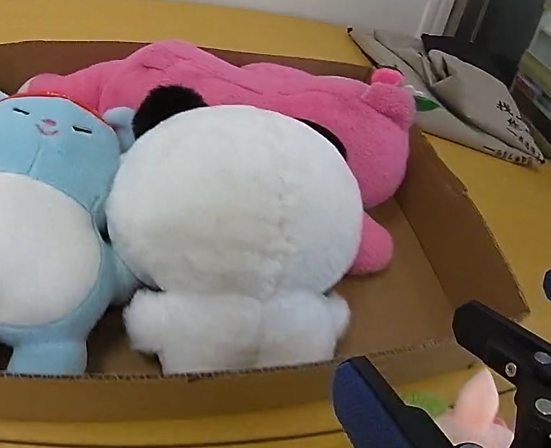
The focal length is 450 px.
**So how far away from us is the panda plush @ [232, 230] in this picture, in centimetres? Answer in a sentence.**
In this image, the depth of the panda plush @ [232, 230] is roughly 21.8 cm.

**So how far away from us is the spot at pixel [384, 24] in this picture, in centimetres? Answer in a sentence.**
In this image, the depth of the spot at pixel [384, 24] is roughly 92.5 cm.

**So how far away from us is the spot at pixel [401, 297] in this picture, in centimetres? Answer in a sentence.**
In this image, the depth of the spot at pixel [401, 297] is roughly 37.4 cm.

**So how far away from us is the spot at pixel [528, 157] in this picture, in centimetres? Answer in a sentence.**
In this image, the depth of the spot at pixel [528, 157] is roughly 66.5 cm.

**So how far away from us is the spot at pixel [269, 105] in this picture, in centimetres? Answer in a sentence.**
In this image, the depth of the spot at pixel [269, 105] is roughly 34.6 cm.

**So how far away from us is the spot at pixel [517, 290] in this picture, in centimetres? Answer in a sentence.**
In this image, the depth of the spot at pixel [517, 290] is roughly 31.1 cm.

